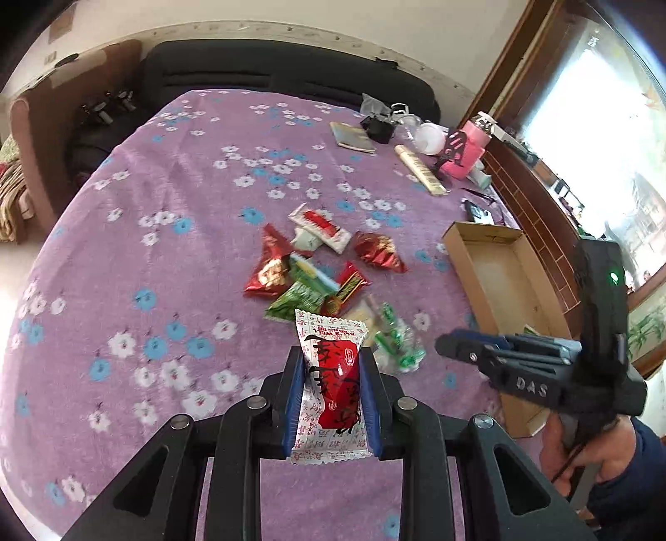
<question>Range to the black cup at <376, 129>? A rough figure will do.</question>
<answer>49 centimeters</answer>
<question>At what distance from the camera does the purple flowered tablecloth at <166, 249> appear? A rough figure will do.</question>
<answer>22 centimeters</answer>
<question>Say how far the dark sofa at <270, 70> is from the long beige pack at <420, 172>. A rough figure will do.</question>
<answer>119 centimeters</answer>
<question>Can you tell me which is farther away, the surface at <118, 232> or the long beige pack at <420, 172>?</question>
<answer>The long beige pack at <420, 172></answer>
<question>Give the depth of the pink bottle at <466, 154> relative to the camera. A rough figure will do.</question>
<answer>46 centimeters</answer>
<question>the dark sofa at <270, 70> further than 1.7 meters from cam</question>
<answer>Nope</answer>
